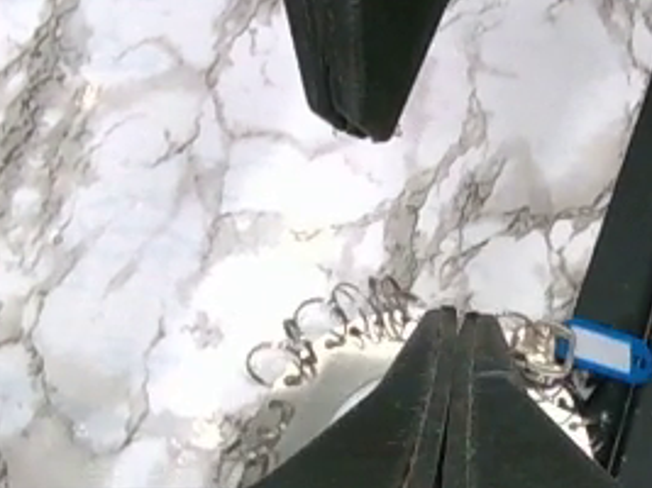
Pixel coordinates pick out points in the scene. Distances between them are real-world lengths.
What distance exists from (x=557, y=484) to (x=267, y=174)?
1.209 feet

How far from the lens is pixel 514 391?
10.7cm

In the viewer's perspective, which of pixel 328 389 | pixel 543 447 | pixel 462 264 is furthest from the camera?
pixel 462 264

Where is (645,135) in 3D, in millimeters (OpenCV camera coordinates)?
(162, -55, 467)

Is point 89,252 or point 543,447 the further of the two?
point 89,252

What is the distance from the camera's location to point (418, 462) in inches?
3.49

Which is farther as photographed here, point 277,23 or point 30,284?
point 277,23

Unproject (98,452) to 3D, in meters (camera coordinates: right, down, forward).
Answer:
(-0.084, 0.079, 0.385)

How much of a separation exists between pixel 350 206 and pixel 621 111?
0.497 feet

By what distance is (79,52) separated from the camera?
0.47 metres

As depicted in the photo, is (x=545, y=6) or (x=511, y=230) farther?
(x=545, y=6)

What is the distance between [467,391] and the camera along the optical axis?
10.8cm

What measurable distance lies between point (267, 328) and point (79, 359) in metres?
0.07

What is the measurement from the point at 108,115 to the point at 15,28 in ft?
0.21

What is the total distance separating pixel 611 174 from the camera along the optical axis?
454 millimetres

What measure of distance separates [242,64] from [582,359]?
8.32 inches

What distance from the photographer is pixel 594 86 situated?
47.7cm

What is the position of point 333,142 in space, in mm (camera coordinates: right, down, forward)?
(4, -47, 452)

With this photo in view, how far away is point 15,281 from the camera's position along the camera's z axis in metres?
0.41

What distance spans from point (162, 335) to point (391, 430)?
31.9 cm

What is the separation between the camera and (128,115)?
45.1 cm

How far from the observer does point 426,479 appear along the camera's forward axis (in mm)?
85

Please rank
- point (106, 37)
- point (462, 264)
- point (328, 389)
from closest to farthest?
point (328, 389) < point (462, 264) < point (106, 37)
